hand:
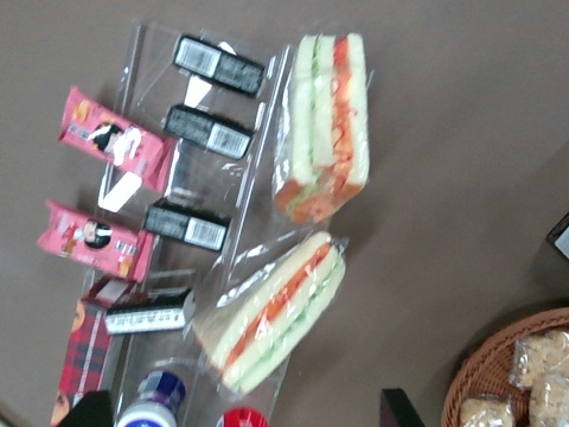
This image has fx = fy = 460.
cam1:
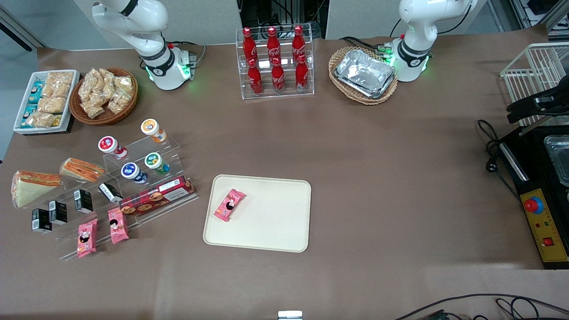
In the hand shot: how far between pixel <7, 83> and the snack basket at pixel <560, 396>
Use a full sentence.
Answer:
The straight-line distance between pixel <7, 83> and the snack basket at pixel <560, 396> is 28.9 inches.
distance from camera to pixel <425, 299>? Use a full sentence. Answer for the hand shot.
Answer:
The camera sees pixel <425, 299> at a depth of 22.4 inches.
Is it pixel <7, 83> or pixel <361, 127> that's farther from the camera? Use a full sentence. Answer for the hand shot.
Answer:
Of pixel <7, 83> and pixel <361, 127>, the one with the larger depth is pixel <7, 83>.
